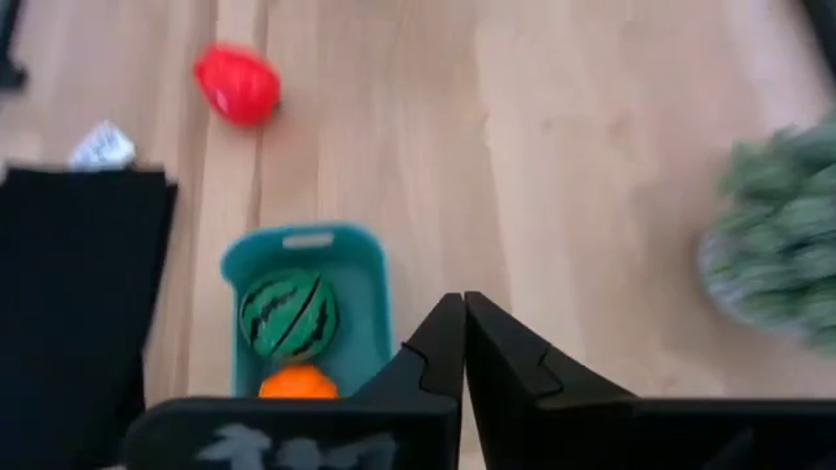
Input: To widen the gap between the orange ball at <301, 380> and the spiky pale-green plant by nudging only the spiky pale-green plant, which side of the spiky pale-green plant do you touch, right or left, in the camera's view?
Output: Left
Input: If the green striped melon ball at <289, 317> were exchanged with the spiky pale-green plant, would the green striped melon ball at <289, 317> have to travel rightward in the camera's view?
Output: Yes
